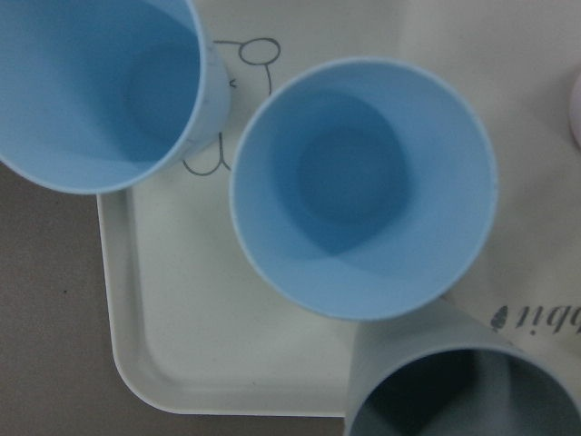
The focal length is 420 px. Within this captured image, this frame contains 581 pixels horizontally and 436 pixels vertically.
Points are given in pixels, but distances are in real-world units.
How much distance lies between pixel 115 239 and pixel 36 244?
4.8cm

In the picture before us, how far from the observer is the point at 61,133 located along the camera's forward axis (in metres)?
0.156

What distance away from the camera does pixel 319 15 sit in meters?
0.192

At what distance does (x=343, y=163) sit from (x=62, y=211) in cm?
14.6

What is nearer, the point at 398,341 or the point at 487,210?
the point at 487,210

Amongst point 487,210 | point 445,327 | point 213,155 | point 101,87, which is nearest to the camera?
point 487,210

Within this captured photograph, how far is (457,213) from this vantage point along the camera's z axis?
0.137 meters

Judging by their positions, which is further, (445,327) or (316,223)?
(316,223)

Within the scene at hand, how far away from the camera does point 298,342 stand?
21.9cm

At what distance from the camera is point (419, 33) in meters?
0.191

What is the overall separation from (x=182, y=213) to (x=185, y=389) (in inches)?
3.73

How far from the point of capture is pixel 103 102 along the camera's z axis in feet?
0.612

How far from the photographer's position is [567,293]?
0.205 meters

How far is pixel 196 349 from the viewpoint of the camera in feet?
0.732

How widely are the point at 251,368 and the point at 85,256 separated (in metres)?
0.105

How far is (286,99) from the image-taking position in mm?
126

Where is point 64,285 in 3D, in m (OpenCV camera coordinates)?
(-0.121, 0.035, 0.224)

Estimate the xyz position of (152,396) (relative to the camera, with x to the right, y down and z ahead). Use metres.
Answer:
(-0.072, 0.092, 0.220)

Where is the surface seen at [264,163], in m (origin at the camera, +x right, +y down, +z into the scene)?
(-0.009, -0.020, 0.150)

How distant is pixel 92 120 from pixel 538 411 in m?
0.208

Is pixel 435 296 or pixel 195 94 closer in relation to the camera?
pixel 435 296

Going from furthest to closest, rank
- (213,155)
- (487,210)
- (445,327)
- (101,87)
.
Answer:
(213,155) > (101,87) > (445,327) > (487,210)

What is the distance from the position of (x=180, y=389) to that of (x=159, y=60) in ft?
0.549
